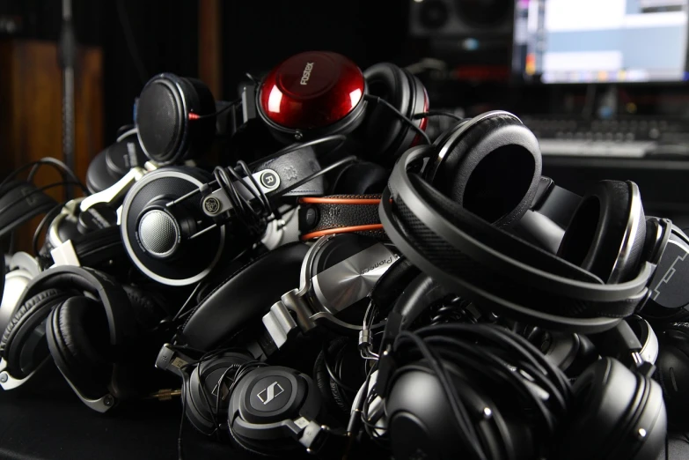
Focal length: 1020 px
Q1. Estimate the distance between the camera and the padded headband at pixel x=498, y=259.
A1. 25.3 in

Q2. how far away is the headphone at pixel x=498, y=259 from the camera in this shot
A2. 25.3 in

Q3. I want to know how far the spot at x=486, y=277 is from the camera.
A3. 25.5 in

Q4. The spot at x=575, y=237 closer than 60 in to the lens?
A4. yes

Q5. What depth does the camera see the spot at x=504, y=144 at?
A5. 29.7 in

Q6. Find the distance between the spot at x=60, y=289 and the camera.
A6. 33.8 in

